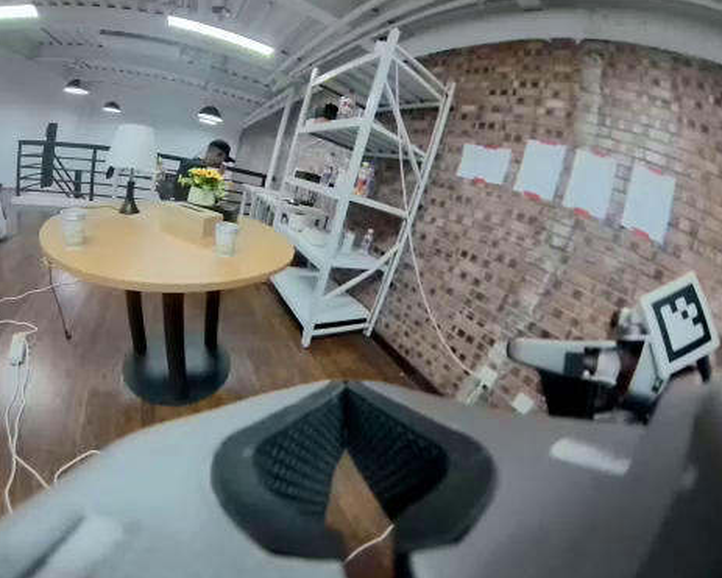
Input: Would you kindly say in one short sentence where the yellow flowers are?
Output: The yellow flowers are on the round table, next to the box.
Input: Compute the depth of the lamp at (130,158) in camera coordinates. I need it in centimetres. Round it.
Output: 53 cm
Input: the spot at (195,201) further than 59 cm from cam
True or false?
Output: true
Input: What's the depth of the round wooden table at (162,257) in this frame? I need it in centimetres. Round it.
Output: 48 cm
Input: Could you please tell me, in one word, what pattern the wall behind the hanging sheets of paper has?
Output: Brick
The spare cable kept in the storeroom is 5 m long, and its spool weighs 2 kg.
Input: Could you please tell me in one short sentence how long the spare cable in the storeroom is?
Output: The spare cable in the storeroom is 5 m long.
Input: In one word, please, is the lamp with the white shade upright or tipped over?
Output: Upright
